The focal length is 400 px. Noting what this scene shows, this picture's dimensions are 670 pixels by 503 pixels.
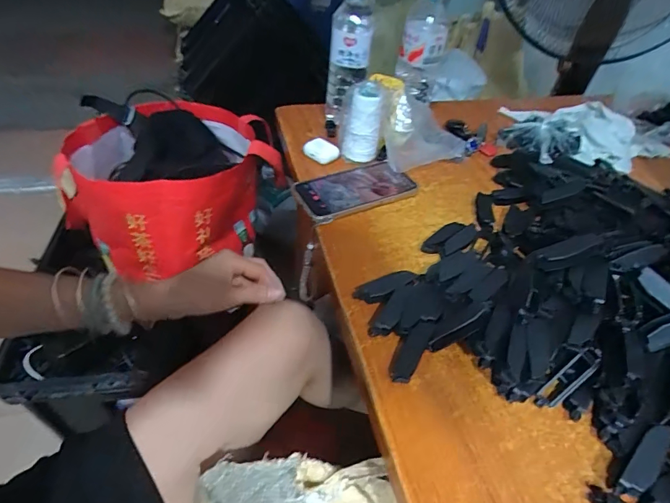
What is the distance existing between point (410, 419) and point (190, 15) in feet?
5.582

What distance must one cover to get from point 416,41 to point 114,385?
0.753 m

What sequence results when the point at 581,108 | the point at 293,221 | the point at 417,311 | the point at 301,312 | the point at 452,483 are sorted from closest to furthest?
the point at 452,483
the point at 417,311
the point at 301,312
the point at 581,108
the point at 293,221

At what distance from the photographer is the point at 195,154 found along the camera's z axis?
0.676 metres

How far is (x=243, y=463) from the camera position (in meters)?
0.355

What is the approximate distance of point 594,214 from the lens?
0.510m

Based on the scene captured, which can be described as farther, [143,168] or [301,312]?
[143,168]

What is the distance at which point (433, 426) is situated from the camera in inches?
13.28

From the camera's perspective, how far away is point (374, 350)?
38.5 centimetres

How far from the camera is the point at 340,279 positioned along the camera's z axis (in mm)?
449

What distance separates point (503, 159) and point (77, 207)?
68.3cm

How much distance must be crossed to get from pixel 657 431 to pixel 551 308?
0.119m

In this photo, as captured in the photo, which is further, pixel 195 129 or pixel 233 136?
pixel 233 136

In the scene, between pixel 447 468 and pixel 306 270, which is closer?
pixel 447 468

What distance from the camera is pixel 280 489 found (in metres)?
0.403

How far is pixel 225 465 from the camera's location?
35.0 centimetres

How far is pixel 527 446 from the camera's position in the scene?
1.089 feet

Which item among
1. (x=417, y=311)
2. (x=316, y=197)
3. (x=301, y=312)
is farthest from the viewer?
(x=316, y=197)

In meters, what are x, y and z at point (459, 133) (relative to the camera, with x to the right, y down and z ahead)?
(0.215, -0.203, 0.690)

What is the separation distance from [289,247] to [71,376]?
64.3 centimetres

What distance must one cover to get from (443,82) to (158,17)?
128.1cm

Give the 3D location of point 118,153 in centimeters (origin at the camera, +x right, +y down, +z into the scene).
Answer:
(-38.3, -17.2, 70.9)

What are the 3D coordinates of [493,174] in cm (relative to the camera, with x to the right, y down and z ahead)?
(25.5, -12.4, 64.6)
